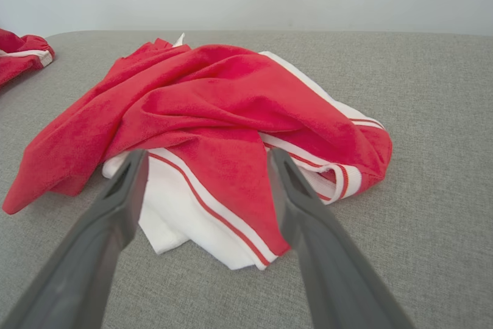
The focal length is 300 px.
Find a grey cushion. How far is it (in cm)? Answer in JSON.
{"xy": [479, 226], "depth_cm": 17.3}
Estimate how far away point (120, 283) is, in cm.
20.1
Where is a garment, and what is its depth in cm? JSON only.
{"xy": [208, 104], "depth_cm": 21.4}
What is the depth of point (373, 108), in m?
0.252
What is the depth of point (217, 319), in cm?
17.4
